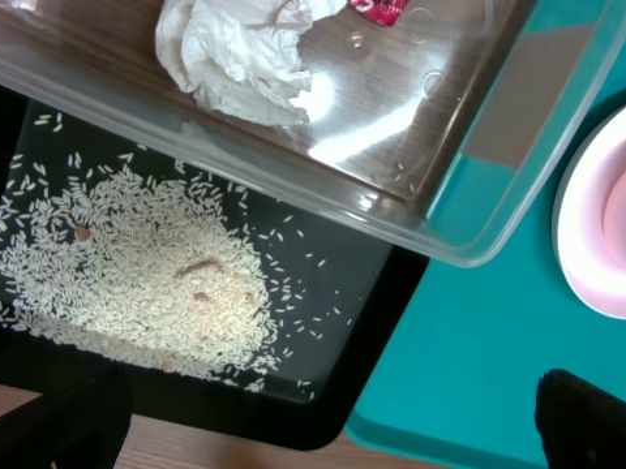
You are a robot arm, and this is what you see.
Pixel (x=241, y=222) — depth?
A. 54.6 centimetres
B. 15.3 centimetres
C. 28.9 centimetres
C
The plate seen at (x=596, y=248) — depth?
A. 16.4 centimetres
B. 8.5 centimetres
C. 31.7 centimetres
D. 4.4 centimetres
C
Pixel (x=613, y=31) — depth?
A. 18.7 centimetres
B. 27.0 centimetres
A
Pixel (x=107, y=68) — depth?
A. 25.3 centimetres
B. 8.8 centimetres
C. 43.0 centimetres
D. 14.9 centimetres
A
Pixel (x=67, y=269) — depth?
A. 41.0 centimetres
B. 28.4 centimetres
B
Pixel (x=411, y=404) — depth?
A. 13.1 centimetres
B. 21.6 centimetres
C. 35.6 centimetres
C
